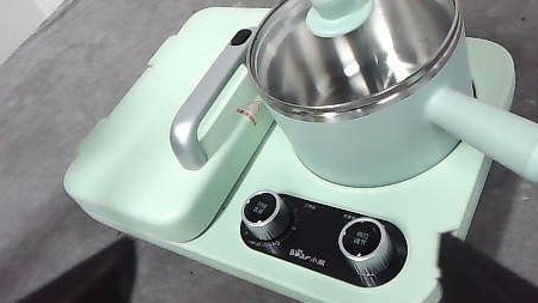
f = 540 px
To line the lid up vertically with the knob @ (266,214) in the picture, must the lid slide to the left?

yes

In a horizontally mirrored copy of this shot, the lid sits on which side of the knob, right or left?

left

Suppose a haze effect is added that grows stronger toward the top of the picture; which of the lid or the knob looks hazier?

the lid

